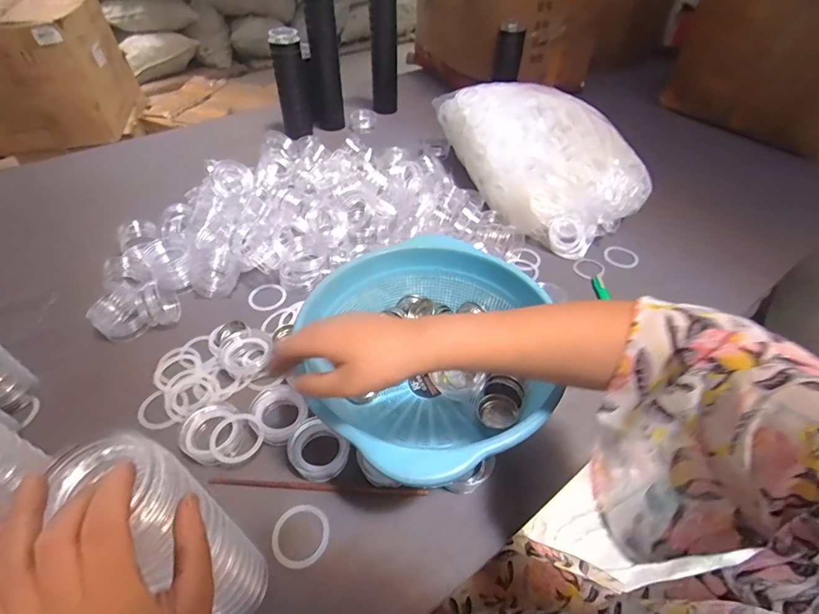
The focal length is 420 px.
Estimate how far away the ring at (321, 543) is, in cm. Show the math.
Endpoints: (300, 504), (300, 570)
Actual span ≈ 6.8 cm
Span in the image = 570 - 504 = 66 px
Distance = focal length × actual span / span in the image = 420 × 6.8 / 66 = 43.3 cm
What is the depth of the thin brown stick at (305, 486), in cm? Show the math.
Endpoints: (211, 479), (426, 494)
Actual span ≈ 24.1 cm
Span in the image = √((426 - 211)² + (494 - 479)²) = 216 px
Distance = focal length × actual span / span in the image = 420 × 24.1 / 216 = 46.9 cm
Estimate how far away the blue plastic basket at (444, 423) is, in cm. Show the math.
Endpoints: (308, 400), (561, 398)
Actual span ≈ 28.9 cm
Span in the image = √((561 - 308)² + (400 - 398)²) = 253 px
Distance = focal length × actual span / span in the image = 420 × 28.9 / 253 = 48.0 cm
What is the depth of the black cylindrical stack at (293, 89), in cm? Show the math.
Endpoints: (281, 26), (301, 137)
Actual span ≈ 27.0 cm
Span in the image = √((301 - 281)² + (137 - 26)²) = 113 px
Distance = focal length × actual span / span in the image = 420 × 27.0 / 113 = 100.4 cm
